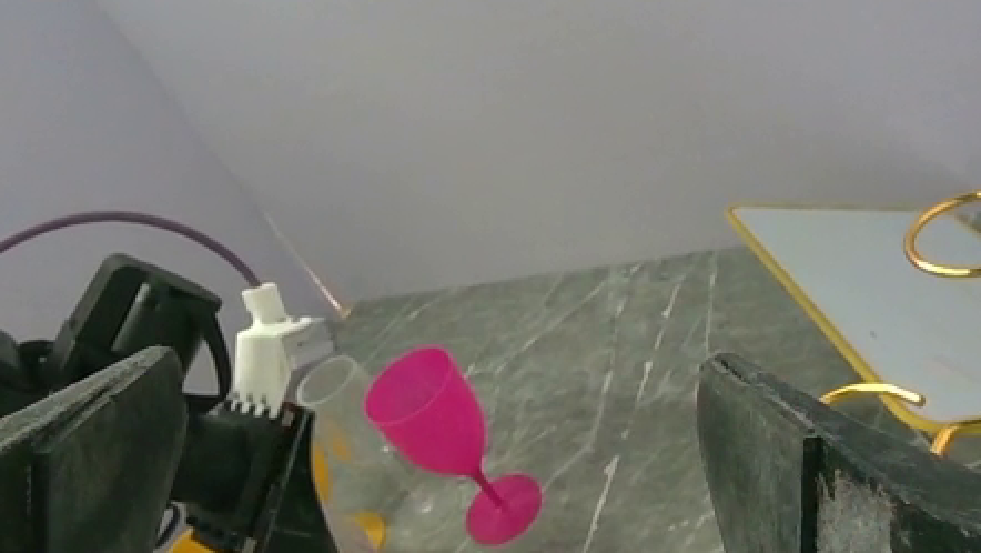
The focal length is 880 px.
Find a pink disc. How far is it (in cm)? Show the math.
Location: (493, 525)
Edges: (472, 534), (538, 486)
Span in pixels = √((538 − 472)² + (534 − 486)²) = 82 px
Real span ≈ 7.2 cm
Distance = focal length × real span ÷ span in pixels = 880 × 7.2 ÷ 82 = 77.3 cm
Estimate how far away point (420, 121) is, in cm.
96.1
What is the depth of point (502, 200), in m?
0.99
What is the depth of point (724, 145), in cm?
82.9
